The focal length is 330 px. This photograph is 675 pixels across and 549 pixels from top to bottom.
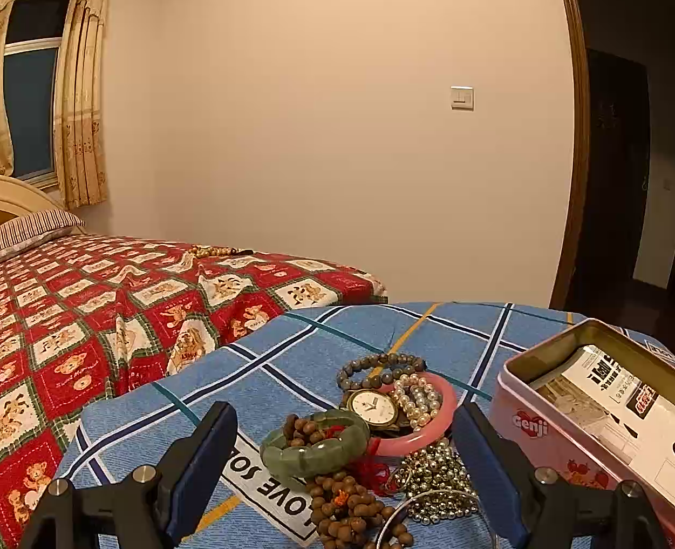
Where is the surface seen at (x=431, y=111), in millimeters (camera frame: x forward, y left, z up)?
(1144, -354, 641)

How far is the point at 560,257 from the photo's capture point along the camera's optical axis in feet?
3.522

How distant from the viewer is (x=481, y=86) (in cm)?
102.3

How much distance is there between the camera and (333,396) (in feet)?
0.772

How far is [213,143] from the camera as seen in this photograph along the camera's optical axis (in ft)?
5.449

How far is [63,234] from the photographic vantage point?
1.237 metres

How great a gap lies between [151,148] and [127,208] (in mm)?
440

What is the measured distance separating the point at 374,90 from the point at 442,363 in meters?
1.265

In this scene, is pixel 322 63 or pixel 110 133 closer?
pixel 322 63

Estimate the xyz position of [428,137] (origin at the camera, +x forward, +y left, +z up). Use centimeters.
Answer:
(118.6, -34.7, 54.0)

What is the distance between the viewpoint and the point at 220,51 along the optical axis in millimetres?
1450

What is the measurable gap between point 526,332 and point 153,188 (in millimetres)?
2325

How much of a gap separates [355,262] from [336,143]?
539mm

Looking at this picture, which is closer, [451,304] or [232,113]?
[451,304]

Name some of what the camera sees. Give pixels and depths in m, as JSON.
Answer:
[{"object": "tin", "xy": [610, 464], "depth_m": 0.109}]

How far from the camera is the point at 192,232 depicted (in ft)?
6.400

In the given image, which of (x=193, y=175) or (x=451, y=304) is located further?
(x=193, y=175)

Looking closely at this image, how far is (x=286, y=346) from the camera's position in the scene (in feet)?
0.926
